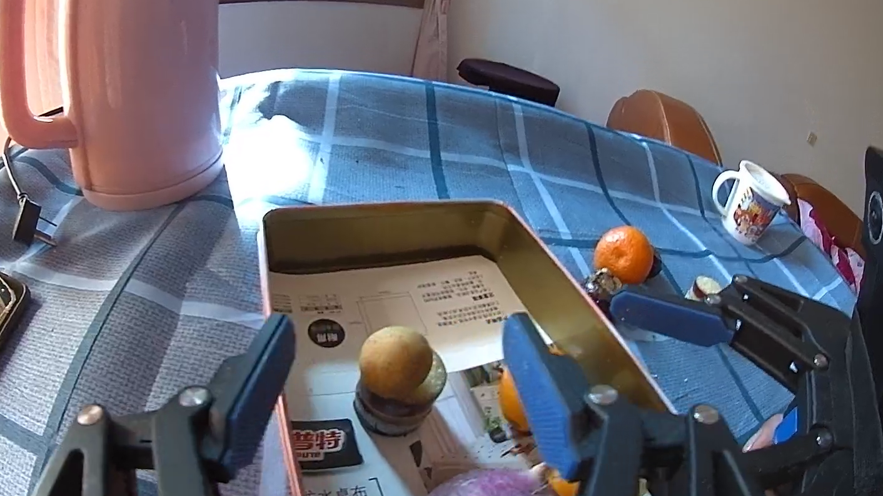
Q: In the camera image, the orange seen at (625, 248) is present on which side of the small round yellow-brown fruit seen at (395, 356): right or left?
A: Right
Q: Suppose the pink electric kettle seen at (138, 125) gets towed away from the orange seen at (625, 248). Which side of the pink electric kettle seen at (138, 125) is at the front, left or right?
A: Left
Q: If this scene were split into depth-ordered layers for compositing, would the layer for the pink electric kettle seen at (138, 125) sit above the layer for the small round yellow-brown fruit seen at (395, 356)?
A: No
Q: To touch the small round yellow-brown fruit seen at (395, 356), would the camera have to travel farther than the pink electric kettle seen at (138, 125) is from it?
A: No
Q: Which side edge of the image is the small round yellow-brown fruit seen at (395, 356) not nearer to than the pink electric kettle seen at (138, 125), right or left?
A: Left
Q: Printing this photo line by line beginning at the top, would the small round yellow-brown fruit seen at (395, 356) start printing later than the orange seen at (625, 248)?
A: Yes
